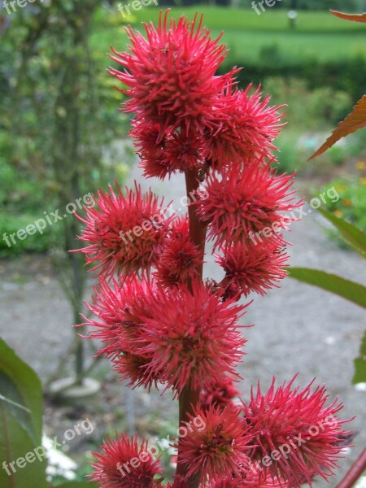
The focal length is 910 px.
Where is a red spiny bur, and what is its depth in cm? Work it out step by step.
Position in the image: (172, 73)
Endpoints: (167, 11), (176, 127)
Span in the image = sqrt((176 - 167)**2 + (127 - 11)**2) = 116 px
Real span ~ 3.0 cm
Depth = focal length * real span / span in the image = 910 * 3.0 / 116 = 23.5 cm
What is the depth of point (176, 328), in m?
0.242
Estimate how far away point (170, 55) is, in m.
0.234
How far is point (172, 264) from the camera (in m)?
0.254
